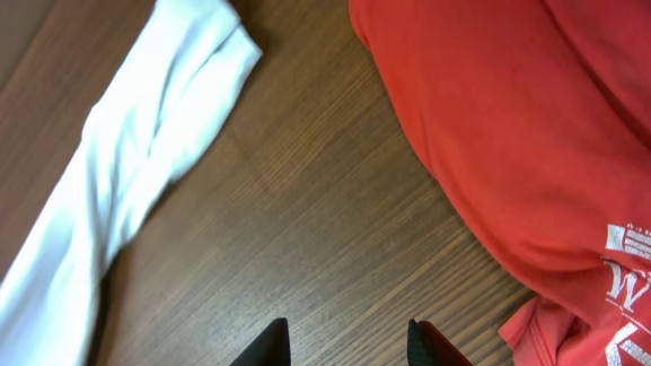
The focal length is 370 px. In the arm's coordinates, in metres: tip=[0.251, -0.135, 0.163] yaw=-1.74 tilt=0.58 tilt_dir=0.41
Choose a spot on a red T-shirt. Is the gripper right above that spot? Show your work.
Red T-shirt: pixel (555, 97)
Going straight down, the gripper lands at: (441, 262)
Error right in the picture ≈ 0.072 m
Error up in the picture ≈ 0.104 m
Picture right, in the arm's axes = (cos(yaw), sin(yaw)) = (cos(-1.74), sin(-1.74)) = (-0.168, -0.986)
Picture up, in the arm's axes = (-sin(yaw), cos(yaw)) = (0.986, -0.168)
Move = error right × picture right + error up × picture up = 0.072 × (-0.168, -0.986) + 0.104 × (0.986, -0.168) = (0.090, -0.088) m
New position = tip + move = (0.251, -0.135) + (0.090, -0.088) = (0.341, -0.223) m
Distance to move = √(0.090² + (-0.088)²) = 0.126 m
Lined up (within 0.02 m)? 0.126 ≥ 0.02, so no
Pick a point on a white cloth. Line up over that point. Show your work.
White cloth: pixel (159, 113)
Going straight down, the gripper lands at: (441, 262)
Error right in the picture ≈ -0.258 m
Error up in the picture ≈ 0.129 m
Picture right, in the arm's axes = (cos(yaw), sin(yaw)) = (cos(-1.74), sin(-1.74)) = (-0.168, -0.986)
Picture up, in the arm's axes = (-sin(yaw), cos(yaw)) = (0.986, -0.168)
Move = error right × picture right + error up × picture up = -0.258 × (-0.168, -0.986) + 0.129 × (0.986, -0.168) = (0.171, 0.233) m
New position = tip + move = (0.251, -0.135) + (0.171, 0.233) = (0.422, 0.098) m
Distance to move = √(0.171² + 0.233²) = 0.289 m
Lined up to begin with (within 0.02 m)? 0.289 ≥ 0.02, so no
